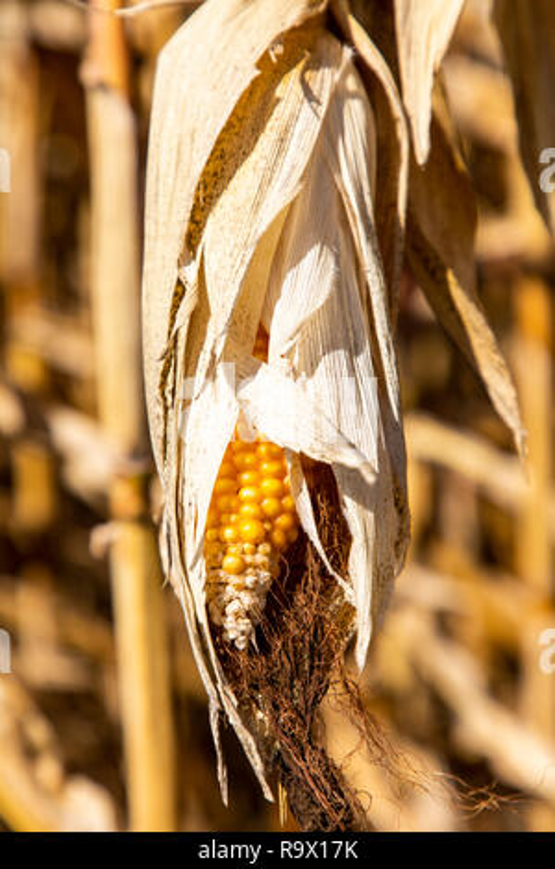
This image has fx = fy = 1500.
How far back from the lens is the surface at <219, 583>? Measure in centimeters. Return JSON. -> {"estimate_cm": 51.7}
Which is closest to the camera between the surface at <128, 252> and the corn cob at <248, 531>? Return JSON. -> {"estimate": "corn cob at <248, 531>"}
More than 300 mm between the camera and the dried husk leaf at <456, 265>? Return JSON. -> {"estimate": true}
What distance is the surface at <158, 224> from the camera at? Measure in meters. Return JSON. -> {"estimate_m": 0.526}
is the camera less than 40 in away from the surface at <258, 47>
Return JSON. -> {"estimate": true}
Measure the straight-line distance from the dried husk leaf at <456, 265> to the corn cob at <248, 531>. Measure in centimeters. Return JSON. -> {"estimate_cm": 14.8}
